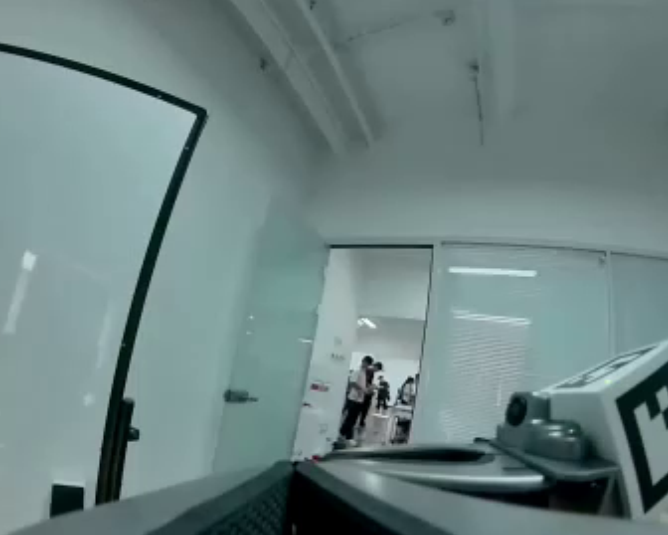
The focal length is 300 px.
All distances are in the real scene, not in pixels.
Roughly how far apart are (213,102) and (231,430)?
2.011 m

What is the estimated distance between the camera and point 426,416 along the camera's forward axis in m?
1.855

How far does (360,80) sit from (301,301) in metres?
1.849

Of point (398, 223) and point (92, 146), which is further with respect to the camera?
point (398, 223)

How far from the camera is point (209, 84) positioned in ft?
5.291

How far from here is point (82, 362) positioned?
33.8 centimetres

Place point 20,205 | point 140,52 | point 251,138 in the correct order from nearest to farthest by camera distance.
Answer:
point 20,205
point 140,52
point 251,138

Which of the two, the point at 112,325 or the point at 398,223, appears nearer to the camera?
the point at 112,325

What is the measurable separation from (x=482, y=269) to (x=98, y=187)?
87.55 inches

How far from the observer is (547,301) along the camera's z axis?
189.6cm

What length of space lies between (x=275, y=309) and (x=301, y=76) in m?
1.702

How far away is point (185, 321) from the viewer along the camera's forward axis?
1391 mm

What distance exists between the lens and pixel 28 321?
11.81 inches

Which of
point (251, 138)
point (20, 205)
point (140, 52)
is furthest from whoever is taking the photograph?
point (251, 138)

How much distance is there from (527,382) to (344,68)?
2.624 meters

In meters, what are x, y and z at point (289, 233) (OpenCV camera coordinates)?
(-0.325, -0.253, 2.197)

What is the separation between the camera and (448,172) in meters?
2.410

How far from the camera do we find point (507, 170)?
2.275 m

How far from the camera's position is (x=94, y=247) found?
38.2cm

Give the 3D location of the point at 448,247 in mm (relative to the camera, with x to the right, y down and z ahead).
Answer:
(845, -157, 2215)

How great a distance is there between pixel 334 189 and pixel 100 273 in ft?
7.861

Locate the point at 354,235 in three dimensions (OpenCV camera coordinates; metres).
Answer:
(0.169, -0.257, 2.444)
